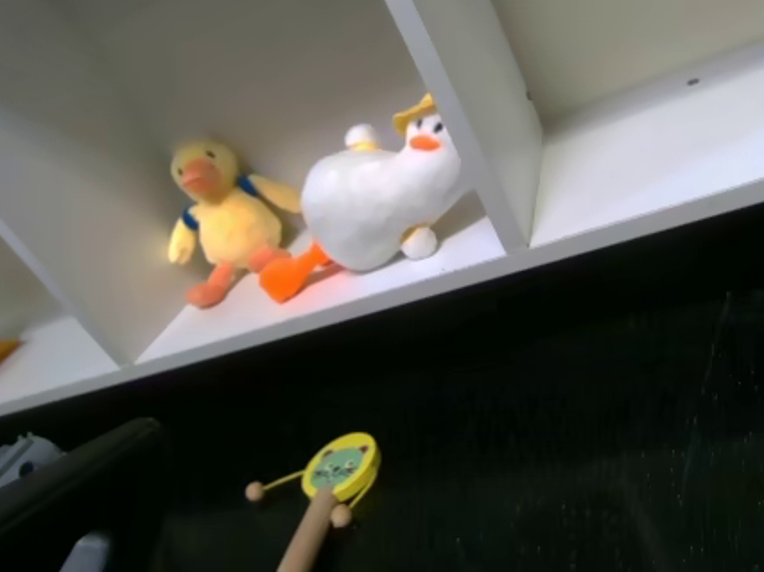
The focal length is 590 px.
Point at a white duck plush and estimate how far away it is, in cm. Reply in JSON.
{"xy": [379, 194], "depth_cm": 34.6}
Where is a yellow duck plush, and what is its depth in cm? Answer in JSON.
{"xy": [235, 225], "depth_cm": 46.7}
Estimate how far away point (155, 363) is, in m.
0.425
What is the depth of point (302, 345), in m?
0.528
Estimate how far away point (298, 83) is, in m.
0.466
